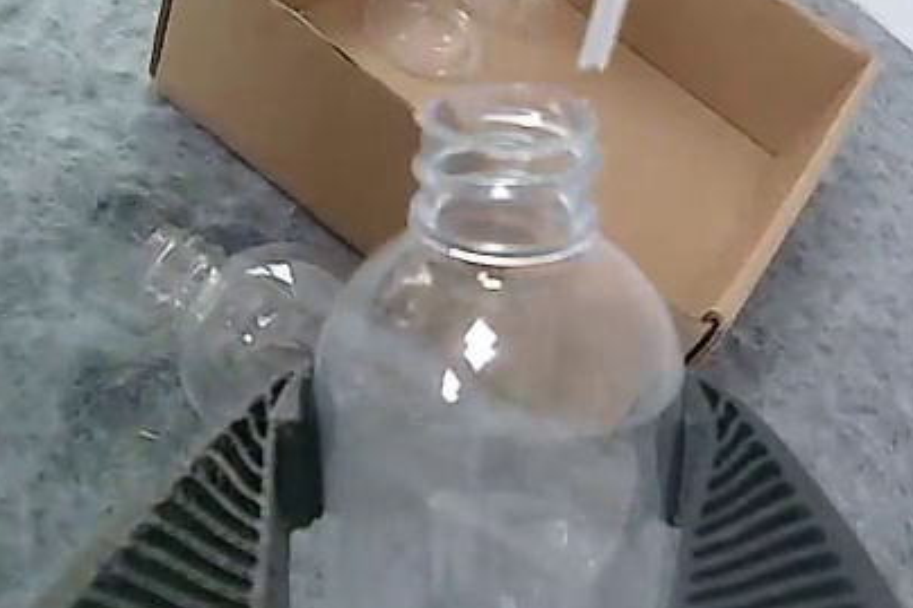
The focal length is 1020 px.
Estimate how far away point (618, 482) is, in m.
0.12
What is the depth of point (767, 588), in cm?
9.1
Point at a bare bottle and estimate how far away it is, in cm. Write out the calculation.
Position in the image: (238, 315)
Endpoints: (178, 331), (328, 274)
Span in the image = √((328 - 178)² + (331 - 274)²) = 160 px
Actual span ≈ 3.4 cm
Distance = focal length · actual span / span in the image = 1020 · 3.4 / 160 = 21.7 cm
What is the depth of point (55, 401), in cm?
18.8
